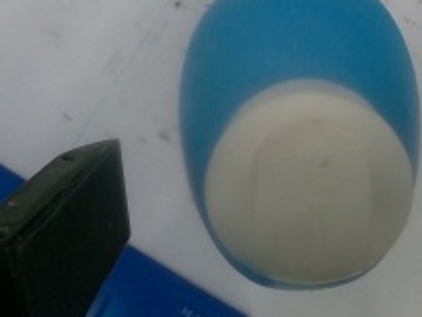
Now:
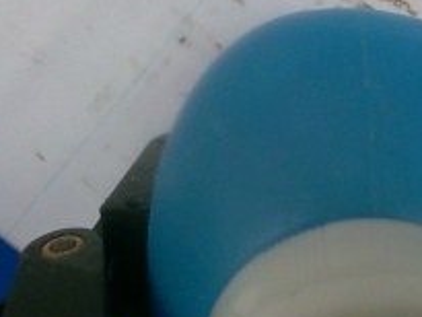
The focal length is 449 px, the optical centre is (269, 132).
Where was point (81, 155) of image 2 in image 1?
[102, 112]
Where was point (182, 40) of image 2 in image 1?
[177, 4]
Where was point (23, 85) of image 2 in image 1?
[45, 56]
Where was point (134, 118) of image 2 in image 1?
[144, 76]
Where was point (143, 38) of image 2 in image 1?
[143, 5]
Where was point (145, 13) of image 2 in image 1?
out of view
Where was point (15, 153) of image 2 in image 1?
[45, 116]
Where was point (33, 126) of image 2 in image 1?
[58, 91]
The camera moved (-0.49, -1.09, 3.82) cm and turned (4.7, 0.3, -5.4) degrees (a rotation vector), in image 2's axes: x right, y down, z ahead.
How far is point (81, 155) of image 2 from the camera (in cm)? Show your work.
Same point in image 1: (102, 112)
Lens distortion: small
With the camera's turn undone = (102, 112) rotated by (-4.7, -0.3, 5.4) degrees = (101, 133)
Disparity in y = 133 - 155 = -22 px
Pixels from centre = 133 - 132 = 1 px
Depth = (focal length * move down - pixels from centre * move ahead) / disparity = (449 * (-1.09) - 1 * 3.82) / (-22) = (-489.41 - 3.82) / (-22) = -493.23 / (-22) = 22.4 cm
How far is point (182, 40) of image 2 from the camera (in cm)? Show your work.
Same point in image 1: (177, 4)
Lens distortion: small
With the camera's turn undone = (177, 4) rotated by (-4.7, -0.3, 5.4) degrees = (187, 35)
Disparity in x = 187 - 182 = 5 px, too small to triangulate
Depth: about 21.0 cm
